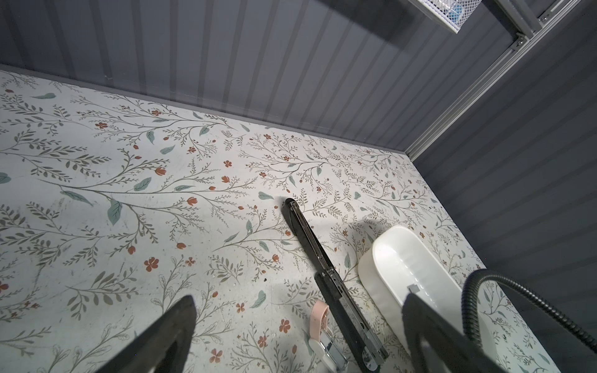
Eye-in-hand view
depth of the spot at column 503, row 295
56.7 centimeters
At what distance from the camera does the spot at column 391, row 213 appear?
57.1 centimeters
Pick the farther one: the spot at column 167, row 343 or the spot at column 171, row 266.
The spot at column 171, row 266
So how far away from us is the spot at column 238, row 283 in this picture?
30.8 centimeters
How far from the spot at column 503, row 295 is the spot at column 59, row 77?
111.9 centimeters
